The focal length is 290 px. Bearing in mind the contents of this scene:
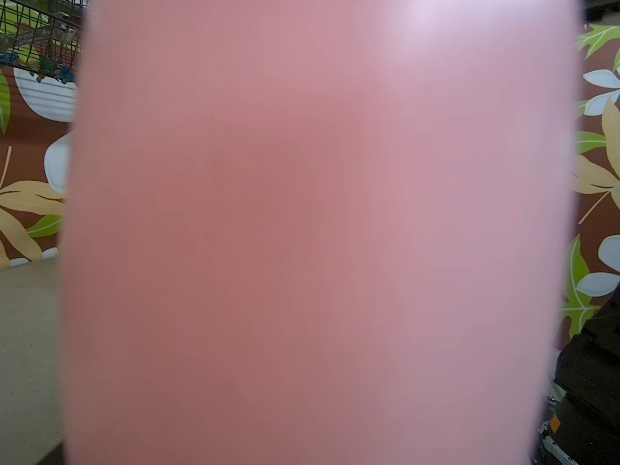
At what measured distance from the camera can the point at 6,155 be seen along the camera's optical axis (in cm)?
37.5

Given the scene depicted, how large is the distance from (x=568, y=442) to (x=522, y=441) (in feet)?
1.35

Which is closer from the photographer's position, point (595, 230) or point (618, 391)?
point (618, 391)

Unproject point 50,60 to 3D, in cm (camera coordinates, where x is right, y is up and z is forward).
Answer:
(-28.6, 17.8, 28.1)

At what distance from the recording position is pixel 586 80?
1.774 feet

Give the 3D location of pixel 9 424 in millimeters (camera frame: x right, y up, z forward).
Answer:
(-259, -155, 226)

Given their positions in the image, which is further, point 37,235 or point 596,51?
point 596,51

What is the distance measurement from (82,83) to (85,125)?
1.1 centimetres

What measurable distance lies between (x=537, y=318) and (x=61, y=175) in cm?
62.3

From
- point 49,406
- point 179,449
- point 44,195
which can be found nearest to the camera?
point 179,449

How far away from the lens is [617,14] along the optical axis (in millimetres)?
179

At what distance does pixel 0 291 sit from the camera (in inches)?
13.68

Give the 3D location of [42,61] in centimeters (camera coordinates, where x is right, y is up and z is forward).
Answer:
(-29.0, 17.3, 27.5)

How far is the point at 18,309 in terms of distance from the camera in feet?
1.09

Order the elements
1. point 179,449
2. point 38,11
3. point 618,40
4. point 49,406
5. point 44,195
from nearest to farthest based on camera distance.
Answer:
point 179,449
point 49,406
point 38,11
point 44,195
point 618,40

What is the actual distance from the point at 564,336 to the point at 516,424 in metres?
0.71

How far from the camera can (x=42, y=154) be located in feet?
1.37

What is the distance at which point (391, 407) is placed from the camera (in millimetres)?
74

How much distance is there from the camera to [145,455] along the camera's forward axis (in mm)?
60

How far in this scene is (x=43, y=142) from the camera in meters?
0.41

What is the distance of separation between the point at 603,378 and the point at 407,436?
1.339ft

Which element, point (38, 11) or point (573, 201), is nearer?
point (38, 11)
